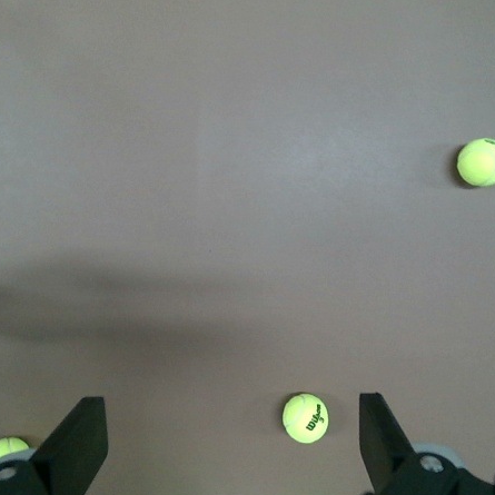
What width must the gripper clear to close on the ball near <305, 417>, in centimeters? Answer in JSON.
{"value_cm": 6.5}

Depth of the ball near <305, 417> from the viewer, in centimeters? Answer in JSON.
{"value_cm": 62.2}

